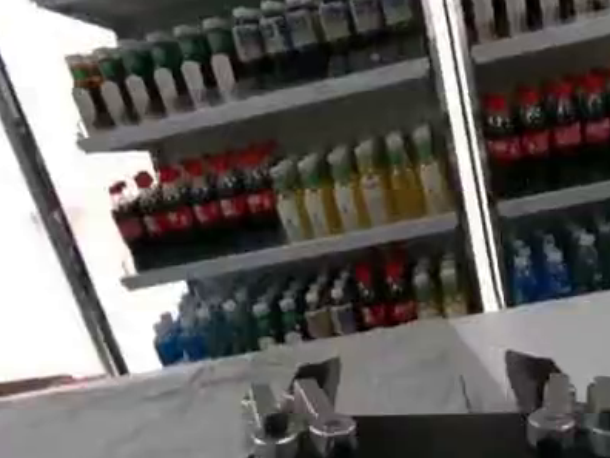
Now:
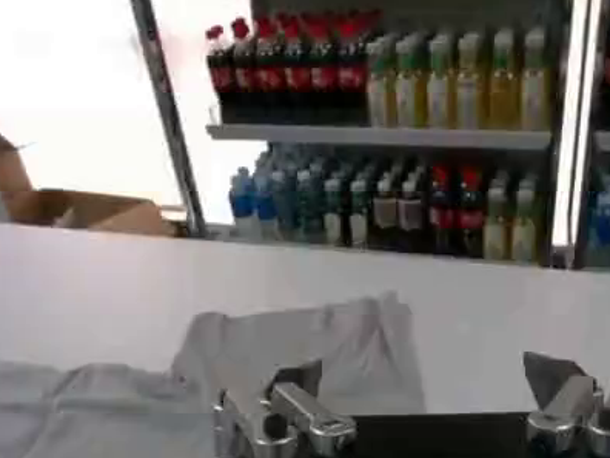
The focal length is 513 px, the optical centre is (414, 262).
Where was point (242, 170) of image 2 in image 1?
[165, 315]
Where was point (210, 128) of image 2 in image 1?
[124, 281]
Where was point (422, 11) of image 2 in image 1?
[314, 135]
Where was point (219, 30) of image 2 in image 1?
[122, 184]
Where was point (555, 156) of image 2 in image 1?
[466, 233]
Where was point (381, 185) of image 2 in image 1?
[309, 298]
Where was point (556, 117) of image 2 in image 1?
[458, 198]
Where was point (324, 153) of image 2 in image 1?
[246, 282]
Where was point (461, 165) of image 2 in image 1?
[382, 261]
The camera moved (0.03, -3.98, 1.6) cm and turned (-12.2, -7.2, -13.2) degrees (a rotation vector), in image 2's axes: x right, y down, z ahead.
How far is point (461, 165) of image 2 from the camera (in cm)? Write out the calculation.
Match in image 1: (382, 261)
Lens distortion: small
With the camera's turn undone = (382, 261) rotated by (12.2, 7.2, 13.2) degrees = (460, 151)
Disparity in y = 151 - 165 = -14 px
Pixels from centre = 151 - 262 = -111 px
Depth = (focal length × move down - pixels from centre × move ahead) / disparity = (513 × (-3.98) - (-111) × 1.6) / (-14) = (-2041.74 - (-177.6)) / (-14) = -1864.14 / (-14) = 133.2 cm
